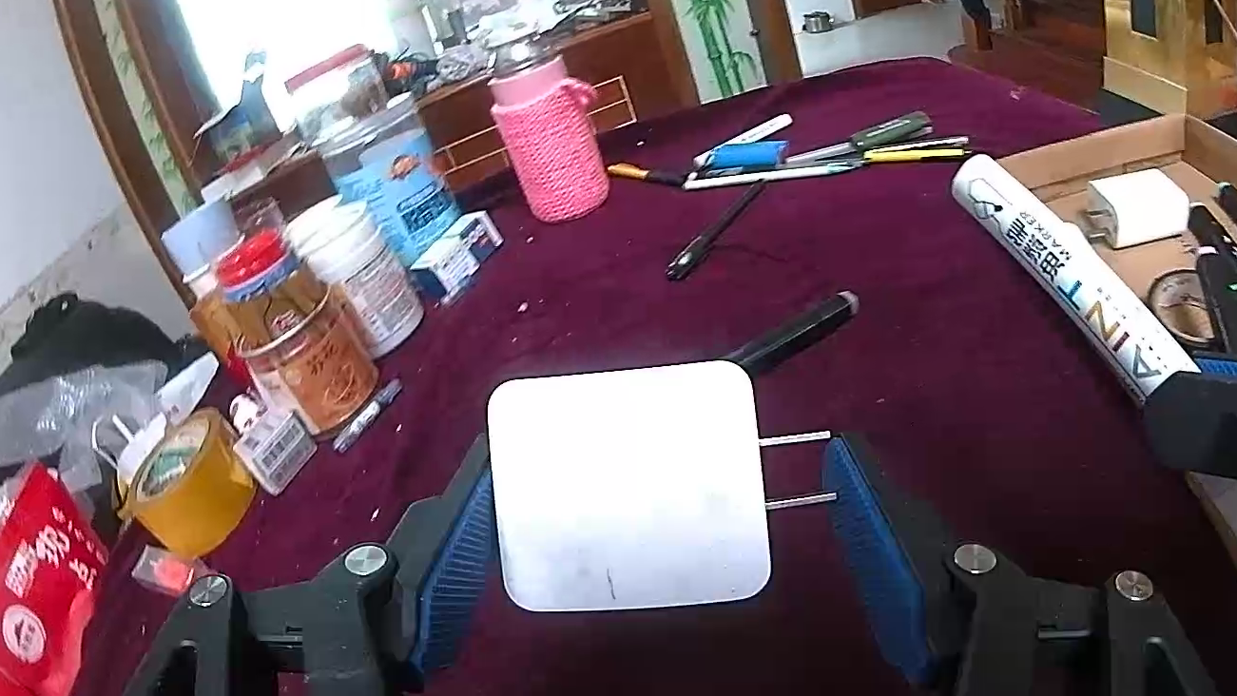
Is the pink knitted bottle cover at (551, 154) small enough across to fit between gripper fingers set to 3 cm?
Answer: no
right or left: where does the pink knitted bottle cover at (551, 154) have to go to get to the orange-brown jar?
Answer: left
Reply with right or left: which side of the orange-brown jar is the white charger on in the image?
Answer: right
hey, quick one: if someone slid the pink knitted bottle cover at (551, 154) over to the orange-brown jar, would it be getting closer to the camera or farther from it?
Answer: closer
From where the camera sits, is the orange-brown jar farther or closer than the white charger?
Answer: farther
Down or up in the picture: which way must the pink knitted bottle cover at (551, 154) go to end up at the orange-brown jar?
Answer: down
